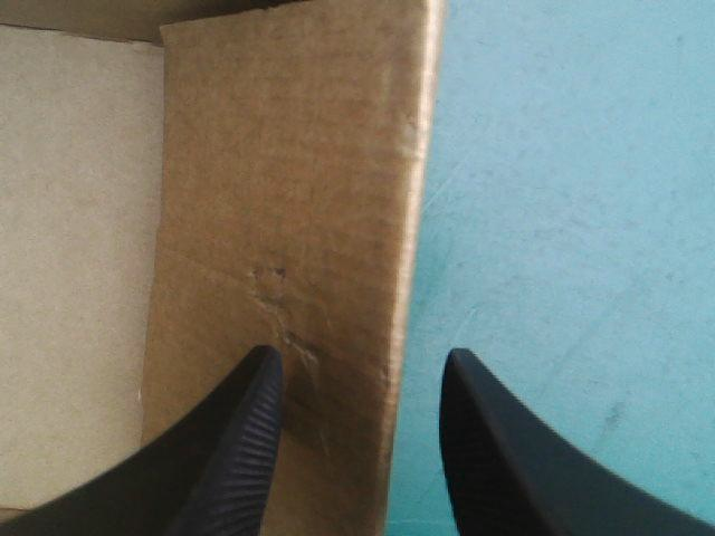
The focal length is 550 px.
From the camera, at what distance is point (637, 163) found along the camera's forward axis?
20.5cm

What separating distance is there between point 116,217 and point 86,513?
0.147 meters

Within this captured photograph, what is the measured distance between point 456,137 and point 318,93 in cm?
9.8

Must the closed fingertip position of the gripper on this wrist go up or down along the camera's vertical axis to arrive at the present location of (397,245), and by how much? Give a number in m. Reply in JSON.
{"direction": "up", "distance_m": 0.032}

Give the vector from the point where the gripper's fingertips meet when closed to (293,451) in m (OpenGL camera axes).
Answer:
(-0.016, -0.016, -0.005)

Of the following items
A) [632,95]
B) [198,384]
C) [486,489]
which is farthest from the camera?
[632,95]

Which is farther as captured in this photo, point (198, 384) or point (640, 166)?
point (640, 166)

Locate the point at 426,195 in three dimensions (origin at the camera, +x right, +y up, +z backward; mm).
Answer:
(26, 17, -202)

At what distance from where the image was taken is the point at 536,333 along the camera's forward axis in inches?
8.33

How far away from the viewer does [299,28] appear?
4.55 inches

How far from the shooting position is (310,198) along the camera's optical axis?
116 mm

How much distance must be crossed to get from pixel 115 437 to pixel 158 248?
7.5 cm

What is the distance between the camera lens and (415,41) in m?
0.092

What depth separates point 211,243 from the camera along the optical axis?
15.5 cm

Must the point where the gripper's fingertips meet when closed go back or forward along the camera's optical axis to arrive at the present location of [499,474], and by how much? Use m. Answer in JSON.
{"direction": "back", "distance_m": 0.042}

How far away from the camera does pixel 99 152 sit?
0.623 feet

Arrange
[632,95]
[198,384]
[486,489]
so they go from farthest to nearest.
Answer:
1. [632,95]
2. [198,384]
3. [486,489]

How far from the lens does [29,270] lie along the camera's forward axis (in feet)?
0.636

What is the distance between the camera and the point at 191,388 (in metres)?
0.168

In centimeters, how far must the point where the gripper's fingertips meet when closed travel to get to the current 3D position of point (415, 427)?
10.2

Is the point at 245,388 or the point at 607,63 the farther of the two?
the point at 607,63

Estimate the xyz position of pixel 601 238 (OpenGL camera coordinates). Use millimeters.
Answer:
(92, 1, -208)

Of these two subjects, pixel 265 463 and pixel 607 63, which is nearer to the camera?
pixel 265 463

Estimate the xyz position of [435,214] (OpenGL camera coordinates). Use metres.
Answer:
(0.029, 0.010, -0.203)

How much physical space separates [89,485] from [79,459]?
0.526 ft

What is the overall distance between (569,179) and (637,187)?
0.085 feet

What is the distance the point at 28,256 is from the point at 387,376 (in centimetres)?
15.1
